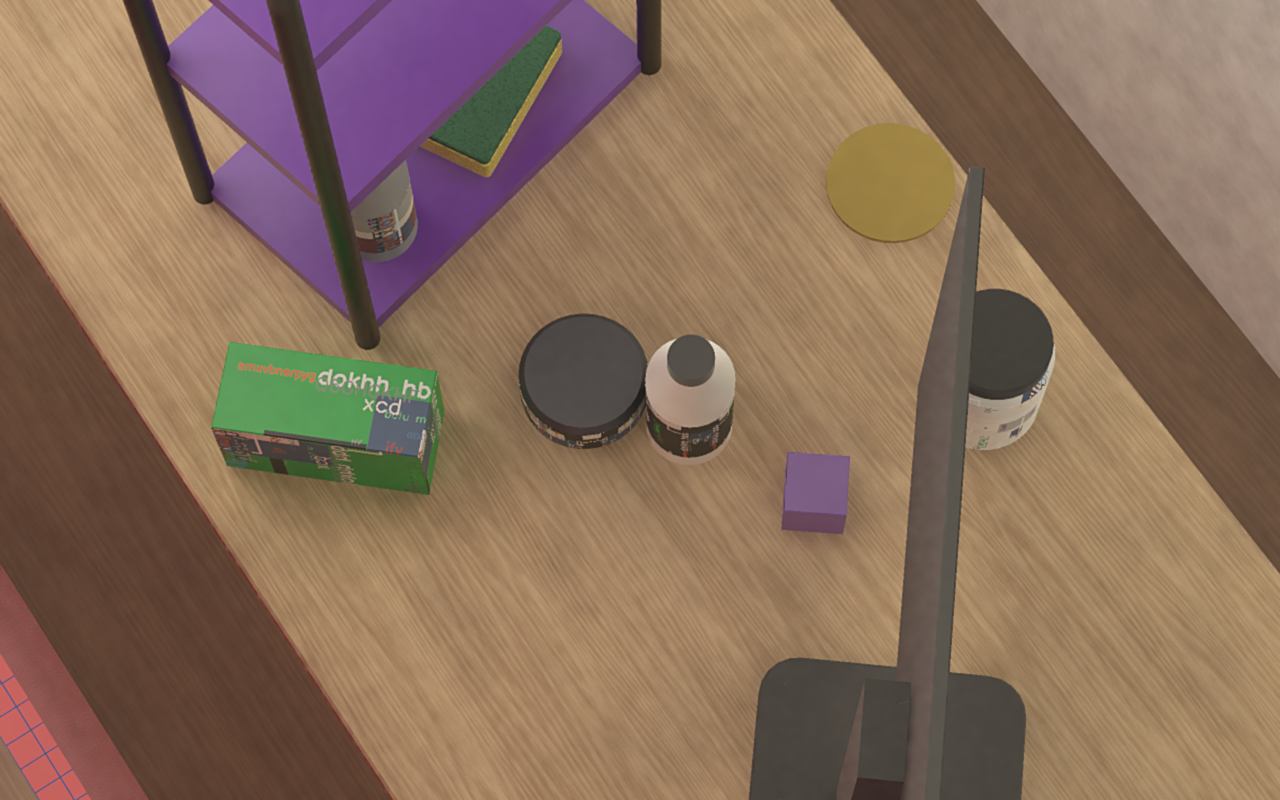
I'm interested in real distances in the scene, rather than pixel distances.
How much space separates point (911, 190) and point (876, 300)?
0.271 feet

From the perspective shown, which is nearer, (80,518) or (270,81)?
(270,81)

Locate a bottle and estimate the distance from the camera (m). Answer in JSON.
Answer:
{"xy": [689, 400], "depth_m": 1.863}

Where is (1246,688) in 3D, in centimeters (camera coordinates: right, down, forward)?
(38.6, 18.4, 190.0)

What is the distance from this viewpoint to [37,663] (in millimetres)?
1855

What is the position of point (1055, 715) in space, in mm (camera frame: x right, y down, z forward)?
(264, 200, 1895)

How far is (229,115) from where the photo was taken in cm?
181.4

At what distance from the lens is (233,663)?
2.55 meters

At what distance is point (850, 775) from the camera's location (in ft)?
5.53

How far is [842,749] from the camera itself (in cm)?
187.8

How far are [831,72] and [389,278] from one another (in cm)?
33.8

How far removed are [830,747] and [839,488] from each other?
0.540 ft

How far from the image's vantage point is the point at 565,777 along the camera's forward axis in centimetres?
188.3

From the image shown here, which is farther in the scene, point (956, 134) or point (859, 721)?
point (956, 134)

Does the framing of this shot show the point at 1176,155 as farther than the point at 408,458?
Yes

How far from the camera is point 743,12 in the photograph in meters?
2.07

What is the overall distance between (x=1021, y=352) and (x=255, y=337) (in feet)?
1.67

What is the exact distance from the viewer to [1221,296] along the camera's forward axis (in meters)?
2.64

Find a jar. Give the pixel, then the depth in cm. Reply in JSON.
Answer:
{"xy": [1007, 368], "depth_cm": 186.3}
